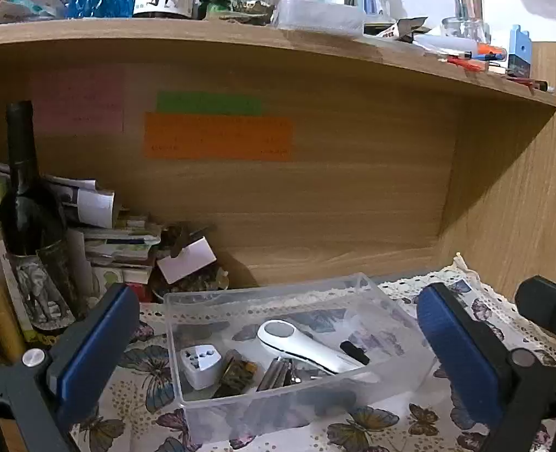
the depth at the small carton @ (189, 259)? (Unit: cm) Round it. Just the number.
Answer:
42
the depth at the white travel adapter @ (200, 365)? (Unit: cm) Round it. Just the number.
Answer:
30
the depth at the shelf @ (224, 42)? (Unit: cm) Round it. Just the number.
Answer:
21
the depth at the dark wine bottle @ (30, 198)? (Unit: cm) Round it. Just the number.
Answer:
24
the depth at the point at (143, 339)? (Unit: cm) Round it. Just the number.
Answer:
37
